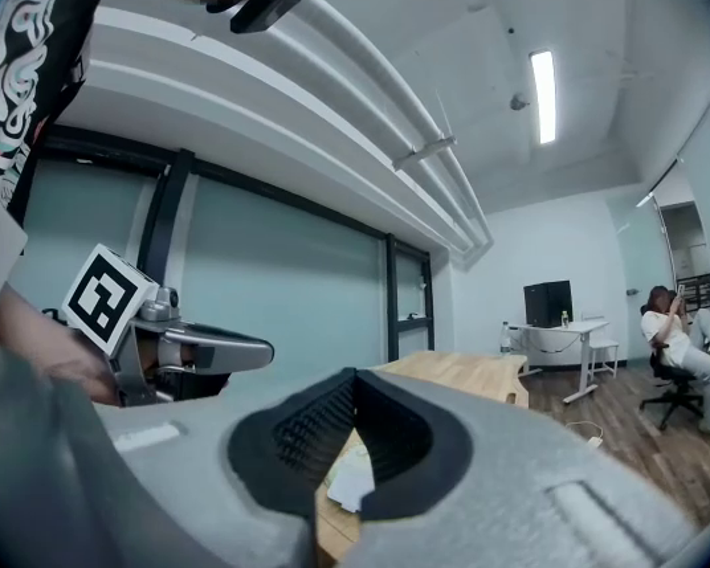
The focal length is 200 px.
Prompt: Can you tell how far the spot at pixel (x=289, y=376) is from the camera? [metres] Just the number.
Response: 1.13

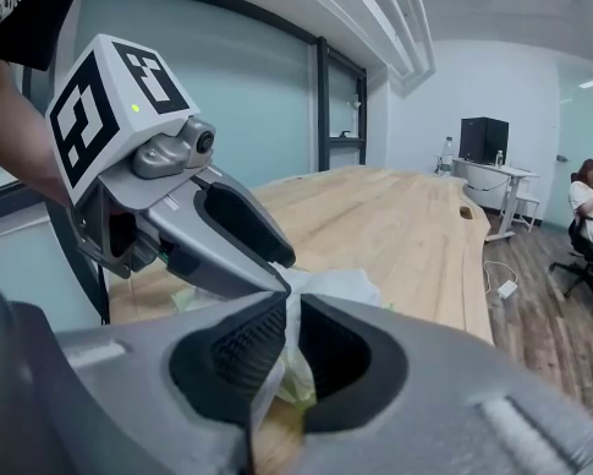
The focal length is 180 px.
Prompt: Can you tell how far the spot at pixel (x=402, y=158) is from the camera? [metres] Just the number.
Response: 2.55

